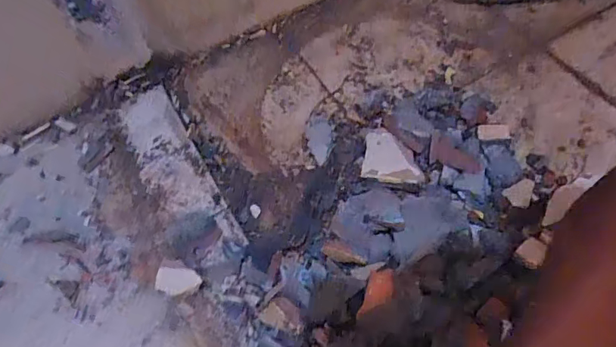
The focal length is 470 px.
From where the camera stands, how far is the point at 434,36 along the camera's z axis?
785 mm

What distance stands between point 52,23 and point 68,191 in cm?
22.7

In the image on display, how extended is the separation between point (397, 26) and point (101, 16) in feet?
1.50

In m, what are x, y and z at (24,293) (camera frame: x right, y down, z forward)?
(-0.354, 0.150, 0.590)

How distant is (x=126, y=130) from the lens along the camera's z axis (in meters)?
0.71

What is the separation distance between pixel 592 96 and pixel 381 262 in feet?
1.40

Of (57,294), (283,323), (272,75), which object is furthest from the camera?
(272,75)

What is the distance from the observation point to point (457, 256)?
57.0 cm

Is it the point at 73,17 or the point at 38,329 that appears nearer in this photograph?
the point at 38,329

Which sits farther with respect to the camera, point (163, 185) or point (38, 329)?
point (163, 185)

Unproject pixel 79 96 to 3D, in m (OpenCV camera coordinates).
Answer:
(-0.352, -0.118, 0.727)

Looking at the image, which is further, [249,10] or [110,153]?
[249,10]

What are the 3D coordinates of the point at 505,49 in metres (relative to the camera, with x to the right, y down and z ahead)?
(0.321, -0.202, 0.771)

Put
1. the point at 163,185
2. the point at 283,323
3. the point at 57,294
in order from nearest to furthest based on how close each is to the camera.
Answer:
the point at 283,323 → the point at 57,294 → the point at 163,185

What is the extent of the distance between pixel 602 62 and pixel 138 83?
72.4 centimetres

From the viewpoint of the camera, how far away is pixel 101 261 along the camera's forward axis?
60.7cm

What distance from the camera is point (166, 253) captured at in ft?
2.00

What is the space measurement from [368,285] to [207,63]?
44.7 centimetres

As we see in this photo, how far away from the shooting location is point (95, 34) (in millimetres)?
659

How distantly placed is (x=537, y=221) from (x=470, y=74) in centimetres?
26.5

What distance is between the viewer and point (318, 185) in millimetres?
653

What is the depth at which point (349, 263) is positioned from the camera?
1.873 feet

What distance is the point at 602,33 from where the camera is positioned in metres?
0.76
